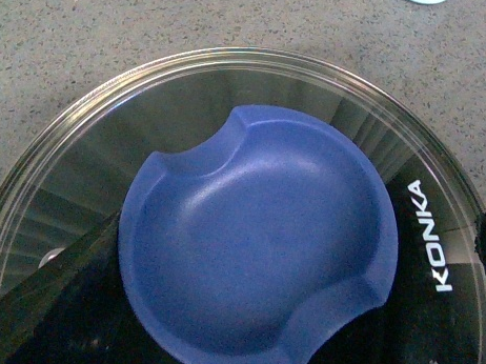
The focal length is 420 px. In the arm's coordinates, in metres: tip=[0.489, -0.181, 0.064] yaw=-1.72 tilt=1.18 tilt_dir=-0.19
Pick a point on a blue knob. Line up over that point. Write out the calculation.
Blue knob: pixel (258, 241)
Going straight down, the gripper lands at: (304, 219)
Error right in the image ≈ -0.010 m
Error up in the image ≈ -0.007 m
Image right, in the arm's axes = (cos(yaw), sin(yaw)) = (cos(-1.72), sin(-1.72)) = (-0.149, -0.989)
Image up, in the arm's axes = (-sin(yaw), cos(yaw)) = (0.989, -0.149)
Move = error right × image right + error up × image up = -0.010 × (-0.149, -0.989) + (-0.007) × (0.989, -0.149) = (-0.005, 0.011) m
Goal = tip + move = (0.489, -0.181) + (-0.005, 0.011) = (0.484, -0.170) m
Length of the move = √((-0.005)² + 0.011²) = 0.012 m
Already lined up (within 0.02 m)? 0.012 < 0.02, so yes
